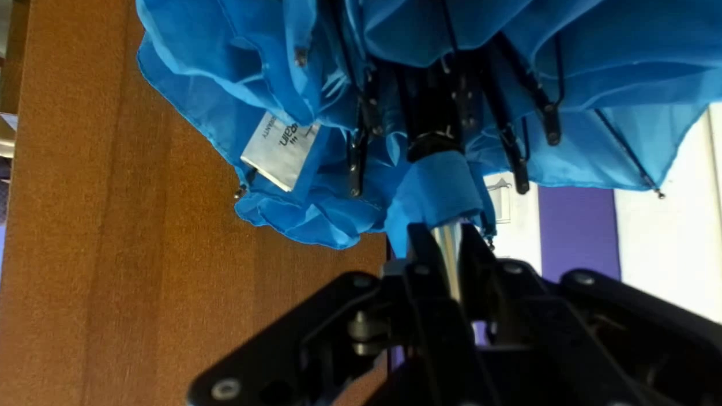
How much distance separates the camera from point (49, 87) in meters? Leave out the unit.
0.412
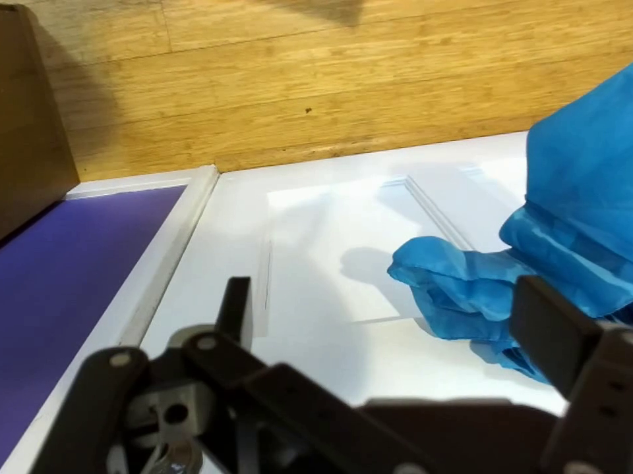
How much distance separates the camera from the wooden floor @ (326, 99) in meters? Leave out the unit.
1.203
